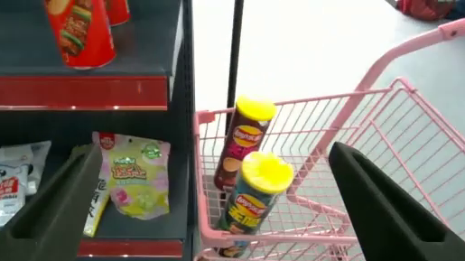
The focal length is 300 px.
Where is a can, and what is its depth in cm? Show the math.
Position in the image: (79, 19)
Endpoints: (56, 37), (108, 25)
Apparent span = sqrt((108 - 56)^2 + (37 - 25)^2) = 53 px
Real span ≈ 5.9 cm
Depth = focal length * real span / apparent span = 300 * 5.9 / 53 = 33.4 cm
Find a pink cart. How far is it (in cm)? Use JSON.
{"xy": [412, 140], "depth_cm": 168.9}
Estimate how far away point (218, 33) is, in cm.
236.1
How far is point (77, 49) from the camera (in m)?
0.341
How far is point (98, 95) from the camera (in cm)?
36.7
